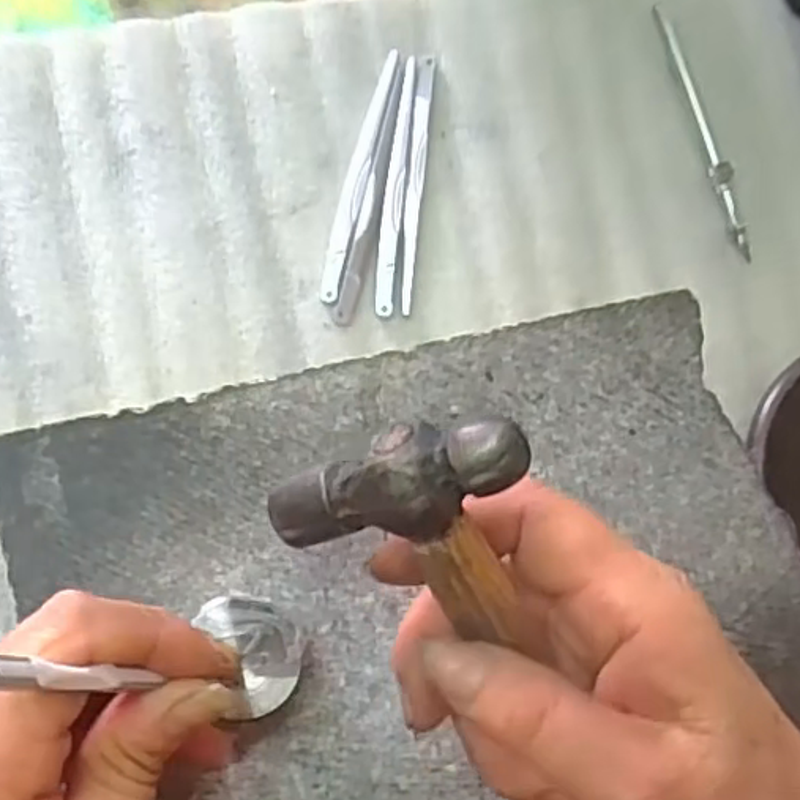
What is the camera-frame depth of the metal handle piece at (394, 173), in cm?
34.2
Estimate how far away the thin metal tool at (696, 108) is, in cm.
35.3
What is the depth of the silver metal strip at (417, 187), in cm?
34.3
